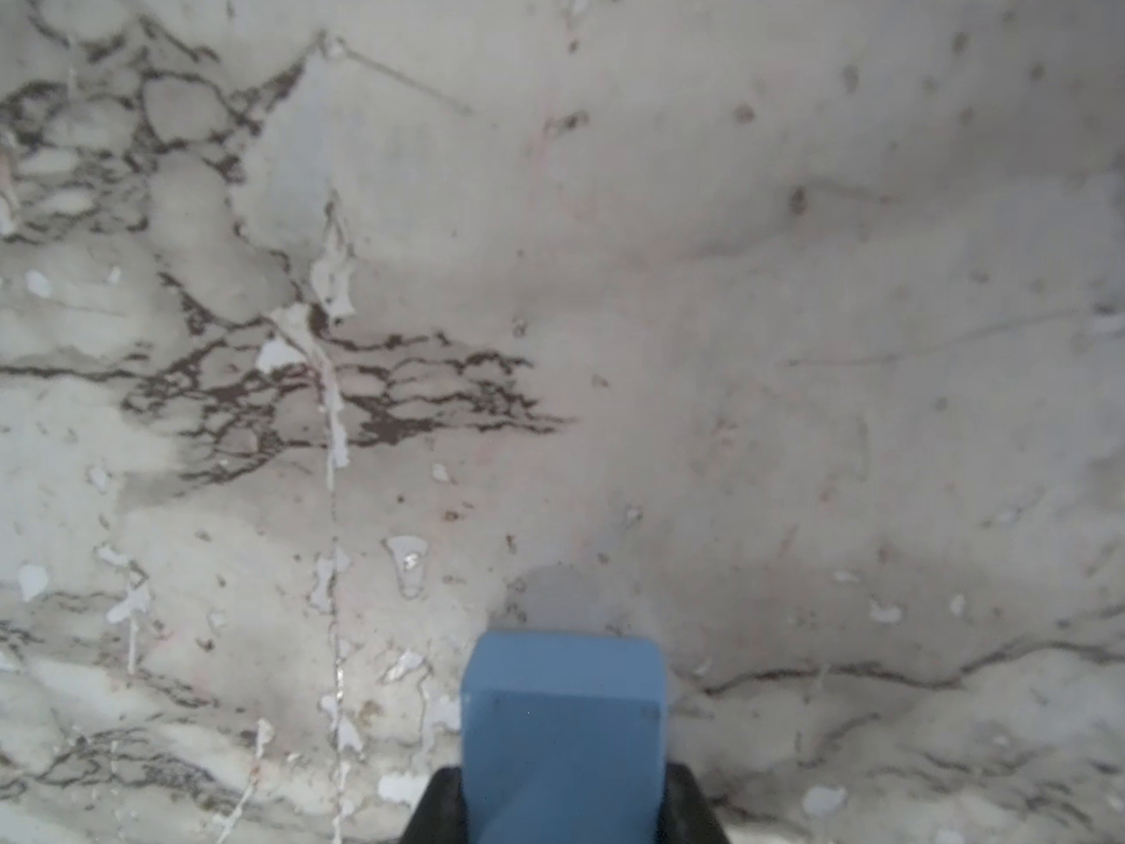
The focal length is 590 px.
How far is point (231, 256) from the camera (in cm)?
8.7
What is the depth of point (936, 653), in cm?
8.8
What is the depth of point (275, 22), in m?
0.08
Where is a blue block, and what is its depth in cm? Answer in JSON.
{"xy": [562, 698], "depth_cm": 8.1}
